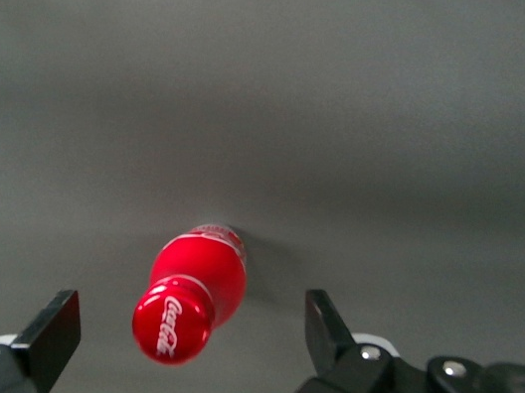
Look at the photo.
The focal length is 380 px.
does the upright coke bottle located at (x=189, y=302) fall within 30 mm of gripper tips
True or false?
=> true
